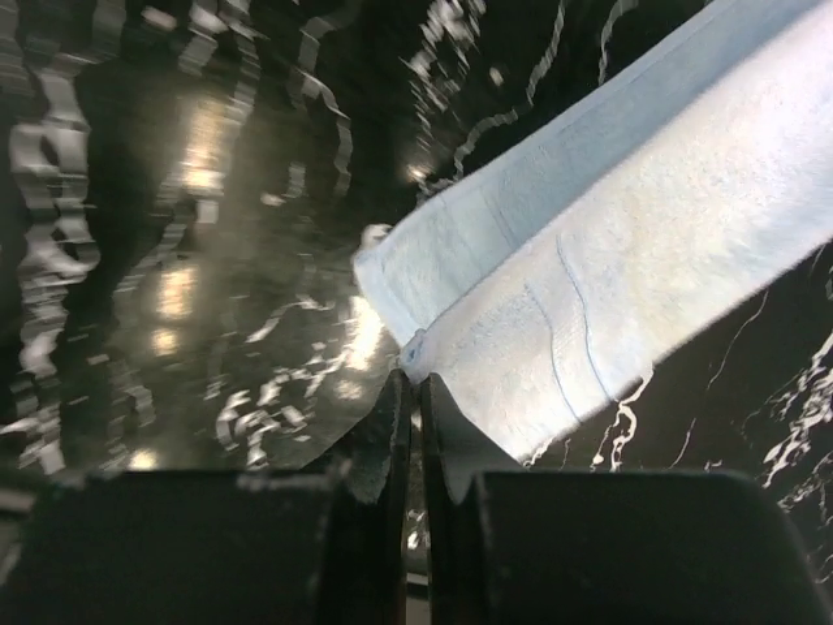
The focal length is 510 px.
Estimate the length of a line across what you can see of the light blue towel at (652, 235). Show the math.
Real span: about 12.8 cm
Endpoints: (566, 111), (712, 320)
Apparent span = sqrt((712 - 566)^2 + (320 - 111)^2) = 255 px
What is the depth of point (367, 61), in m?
0.240
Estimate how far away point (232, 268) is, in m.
0.269
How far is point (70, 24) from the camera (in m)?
0.224
